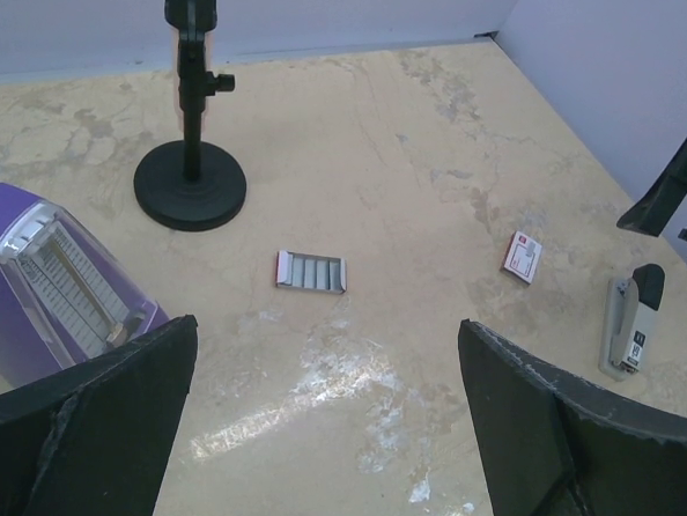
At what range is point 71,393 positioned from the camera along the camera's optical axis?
84mm

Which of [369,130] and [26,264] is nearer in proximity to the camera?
[26,264]

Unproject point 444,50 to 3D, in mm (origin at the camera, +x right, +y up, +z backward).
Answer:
(176, 361, -775)

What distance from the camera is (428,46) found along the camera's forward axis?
78.5 centimetres

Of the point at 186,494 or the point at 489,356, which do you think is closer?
the point at 489,356

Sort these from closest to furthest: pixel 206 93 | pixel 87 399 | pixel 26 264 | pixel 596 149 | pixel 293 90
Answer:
pixel 87 399 < pixel 26 264 < pixel 206 93 < pixel 293 90 < pixel 596 149

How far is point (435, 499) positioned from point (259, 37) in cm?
61.2

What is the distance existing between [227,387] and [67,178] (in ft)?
0.882

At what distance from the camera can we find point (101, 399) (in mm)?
91

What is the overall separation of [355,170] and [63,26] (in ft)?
1.209

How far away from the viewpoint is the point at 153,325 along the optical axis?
34.6 centimetres

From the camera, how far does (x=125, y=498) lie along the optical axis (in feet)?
0.334

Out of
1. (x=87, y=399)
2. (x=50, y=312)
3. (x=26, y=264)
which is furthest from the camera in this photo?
(x=50, y=312)

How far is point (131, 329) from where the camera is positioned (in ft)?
1.067

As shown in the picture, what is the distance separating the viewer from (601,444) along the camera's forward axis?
0.066 metres

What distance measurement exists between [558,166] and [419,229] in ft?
0.998

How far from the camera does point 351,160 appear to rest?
579 millimetres

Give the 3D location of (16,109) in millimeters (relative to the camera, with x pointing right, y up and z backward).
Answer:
(-349, 159, -482)

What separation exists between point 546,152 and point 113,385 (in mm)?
741

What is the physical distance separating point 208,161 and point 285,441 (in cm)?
30.0

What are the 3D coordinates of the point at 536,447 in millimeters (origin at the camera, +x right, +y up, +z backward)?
(38, -38, -89)

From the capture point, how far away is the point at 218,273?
450mm

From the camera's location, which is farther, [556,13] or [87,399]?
[556,13]
